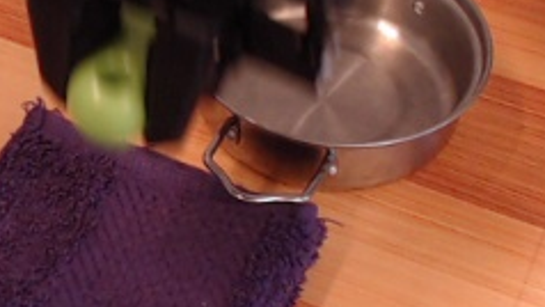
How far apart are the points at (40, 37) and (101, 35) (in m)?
0.03
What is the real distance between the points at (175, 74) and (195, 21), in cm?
2.0
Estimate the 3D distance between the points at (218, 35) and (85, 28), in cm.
5.5
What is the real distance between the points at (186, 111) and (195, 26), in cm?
3.1
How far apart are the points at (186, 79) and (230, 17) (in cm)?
2.2
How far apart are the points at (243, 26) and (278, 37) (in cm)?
0.9
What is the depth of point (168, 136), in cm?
36.9
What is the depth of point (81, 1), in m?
0.37
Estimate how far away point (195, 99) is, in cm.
35.3
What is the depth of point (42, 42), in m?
0.37
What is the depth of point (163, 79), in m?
0.35
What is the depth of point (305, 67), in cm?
33.7
